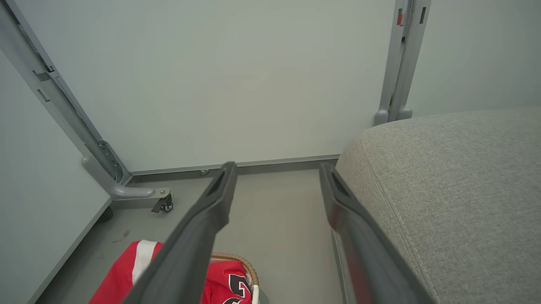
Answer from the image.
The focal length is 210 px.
From the camera, how far is the surface at (330, 77) in centimeters? Number only.
=> 57.7
Estimate depth: the surface at (482, 91). Measure in centimeters. Number only.
=> 57.2
Could you estimate how far the surface at (207, 49) is from the camera in centimeters? Number only.
=> 54.5
How much distance separates the camera from the surface at (461, 103) in centimeters? Number only.
=> 59.6
How far into the scene is the surface at (53, 15), counting from the camera in centimeters? Number only.
=> 49.3
In this picture, how far from the camera is the surface at (78, 242) in centimeters? Number only.
=> 58.0
What's the z-distance of the surface at (88, 222) from the camera in centimeters? Number only.
=> 61.3
